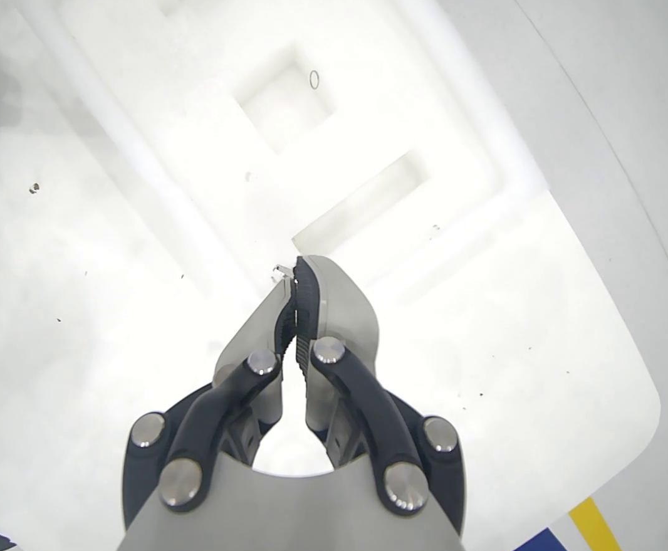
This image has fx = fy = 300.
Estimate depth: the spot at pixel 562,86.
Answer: About 85.4 cm.
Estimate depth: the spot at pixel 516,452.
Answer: About 27.8 cm.
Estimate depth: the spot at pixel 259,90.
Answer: About 18.4 cm.
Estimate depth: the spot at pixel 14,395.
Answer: About 22.1 cm.
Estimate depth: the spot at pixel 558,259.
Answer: About 25.3 cm.
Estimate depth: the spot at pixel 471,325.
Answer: About 25.4 cm.
